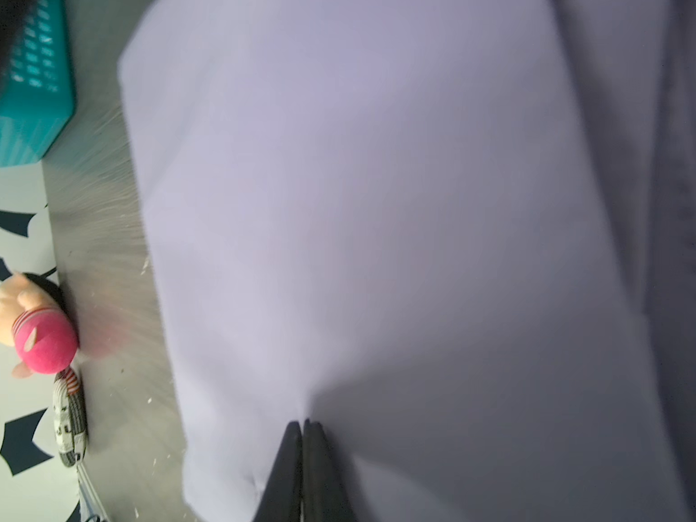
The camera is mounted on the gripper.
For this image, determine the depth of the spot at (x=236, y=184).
It's about 10.0 centimetres away.
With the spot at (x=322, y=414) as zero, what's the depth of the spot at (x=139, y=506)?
18.9 centimetres.
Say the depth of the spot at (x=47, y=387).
Close to 51.1 centimetres.
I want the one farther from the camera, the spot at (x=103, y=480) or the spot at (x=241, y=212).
The spot at (x=103, y=480) is further.
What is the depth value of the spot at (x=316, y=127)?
About 8.2 centimetres.
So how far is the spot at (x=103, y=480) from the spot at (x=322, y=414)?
Around 52.2 centimetres, point to point.
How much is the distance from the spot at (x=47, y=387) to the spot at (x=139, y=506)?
About 41.9 centimetres.
